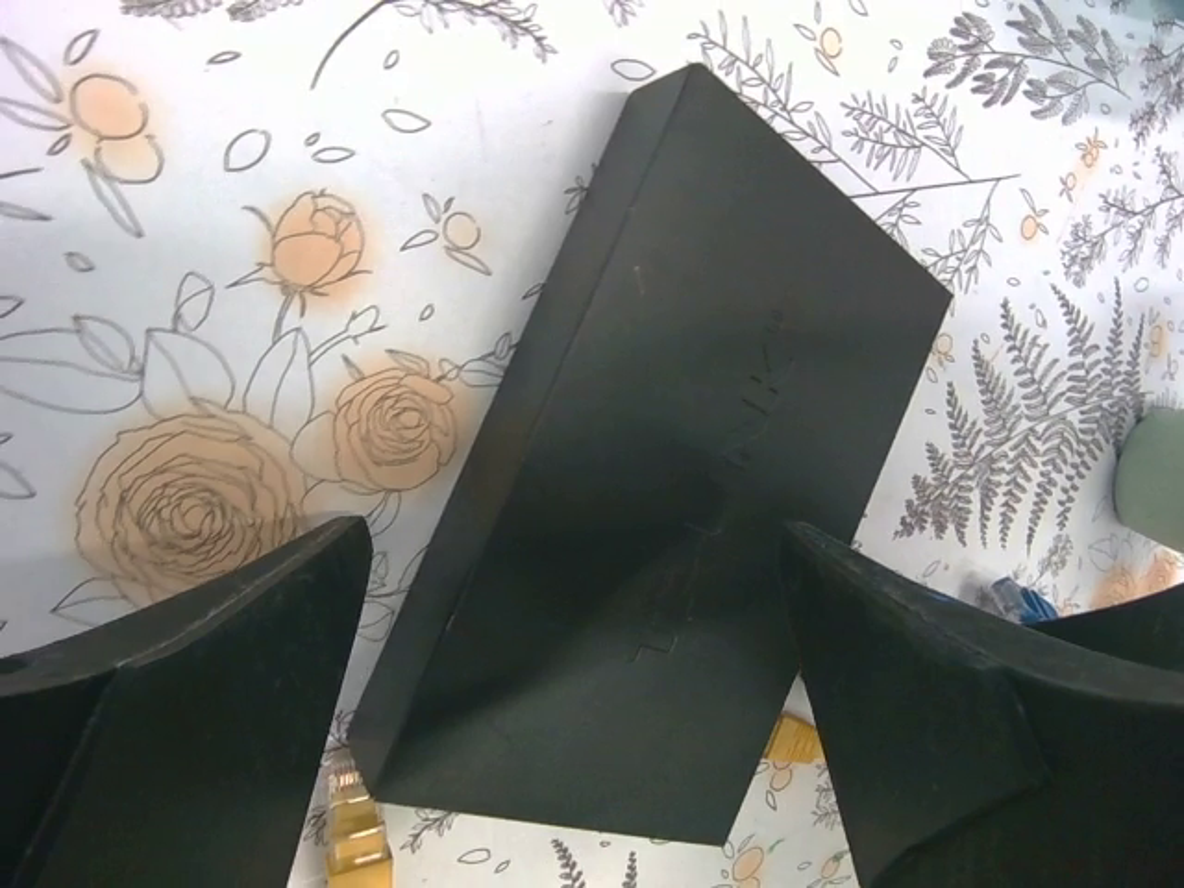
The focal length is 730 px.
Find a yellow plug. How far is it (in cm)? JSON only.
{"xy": [359, 851], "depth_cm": 15.1}
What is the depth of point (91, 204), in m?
0.121
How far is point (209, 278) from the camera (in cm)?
13.1
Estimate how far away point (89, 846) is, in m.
0.068
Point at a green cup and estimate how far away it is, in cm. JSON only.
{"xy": [1149, 481], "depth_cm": 28.9}
